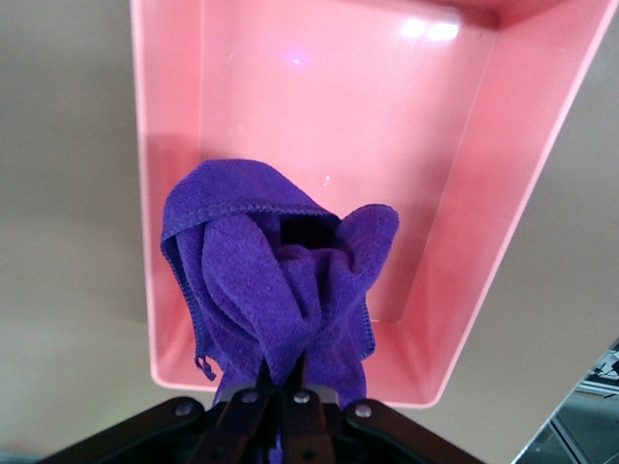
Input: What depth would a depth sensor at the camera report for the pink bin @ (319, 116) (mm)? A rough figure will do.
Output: Looking through the camera, the pink bin @ (319, 116) is about 300 millimeters away.
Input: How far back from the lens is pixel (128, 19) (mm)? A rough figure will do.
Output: From the lens, pixel (128, 19) is about 268 millimeters away.
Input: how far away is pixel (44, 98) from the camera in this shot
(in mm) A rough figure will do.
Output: As far as I can tell, pixel (44, 98) is 291 millimeters from the camera.
